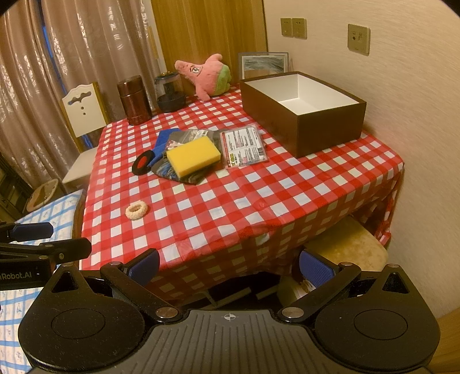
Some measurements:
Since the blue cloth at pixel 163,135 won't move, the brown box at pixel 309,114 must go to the left in the image to meet it.
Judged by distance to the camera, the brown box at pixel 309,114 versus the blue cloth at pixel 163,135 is closer.
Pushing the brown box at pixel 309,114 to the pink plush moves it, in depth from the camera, farther
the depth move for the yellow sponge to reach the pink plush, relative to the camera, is farther
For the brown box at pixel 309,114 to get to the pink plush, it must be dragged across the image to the left.
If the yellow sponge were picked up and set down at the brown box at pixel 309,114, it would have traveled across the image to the right.
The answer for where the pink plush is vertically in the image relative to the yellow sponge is up.
